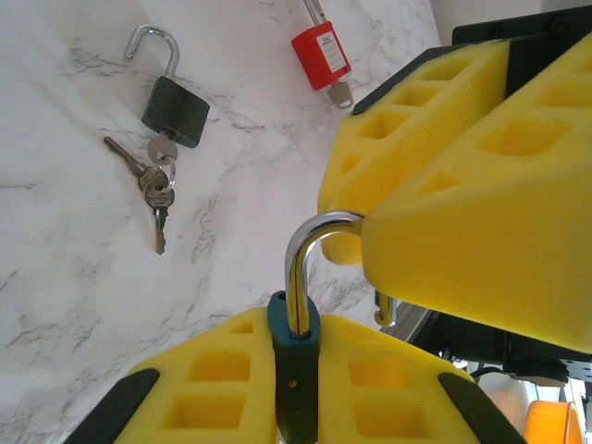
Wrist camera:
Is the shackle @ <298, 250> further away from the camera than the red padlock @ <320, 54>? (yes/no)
no

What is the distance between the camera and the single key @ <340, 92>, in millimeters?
about 318 mm

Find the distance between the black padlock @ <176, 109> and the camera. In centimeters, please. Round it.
about 20 cm

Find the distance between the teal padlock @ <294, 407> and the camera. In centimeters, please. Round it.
about 8 cm

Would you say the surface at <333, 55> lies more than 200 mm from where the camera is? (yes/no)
yes

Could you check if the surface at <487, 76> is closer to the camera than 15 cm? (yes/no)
yes

